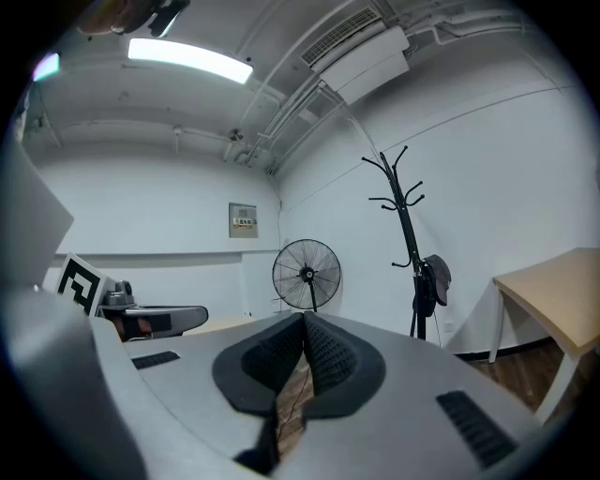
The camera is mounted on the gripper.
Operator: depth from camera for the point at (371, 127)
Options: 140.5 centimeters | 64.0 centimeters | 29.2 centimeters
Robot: 140.5 centimeters
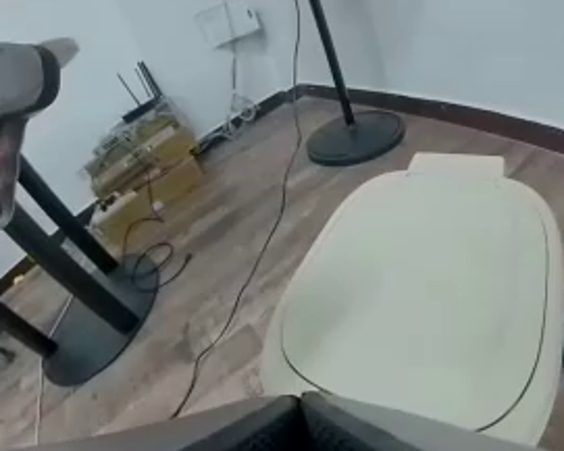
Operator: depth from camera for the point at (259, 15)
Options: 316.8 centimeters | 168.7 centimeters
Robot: 168.7 centimeters
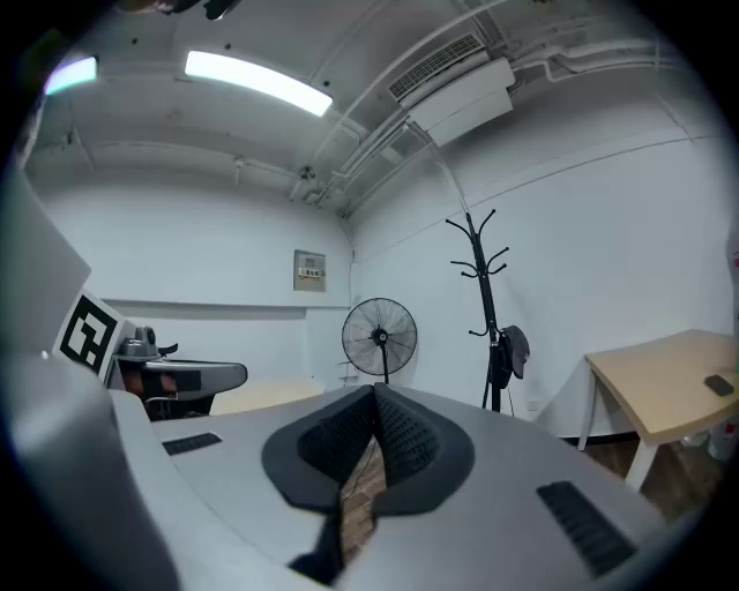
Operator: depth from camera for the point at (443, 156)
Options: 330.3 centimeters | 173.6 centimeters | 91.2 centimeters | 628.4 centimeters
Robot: 173.6 centimeters
